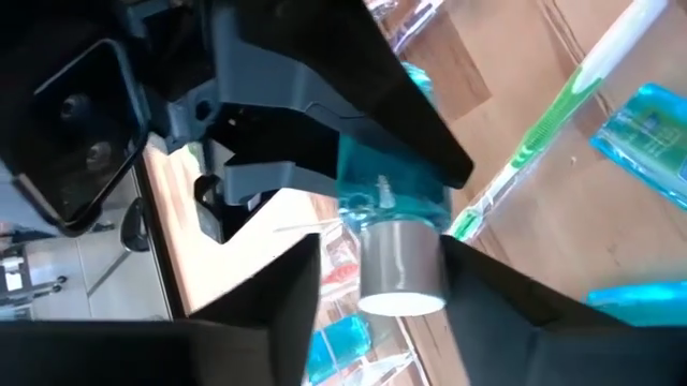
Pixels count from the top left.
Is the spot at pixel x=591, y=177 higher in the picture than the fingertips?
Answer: yes
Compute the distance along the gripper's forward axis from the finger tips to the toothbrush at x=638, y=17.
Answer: 8.4 cm
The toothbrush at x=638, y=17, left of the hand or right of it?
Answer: right
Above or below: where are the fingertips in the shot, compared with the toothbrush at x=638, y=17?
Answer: below
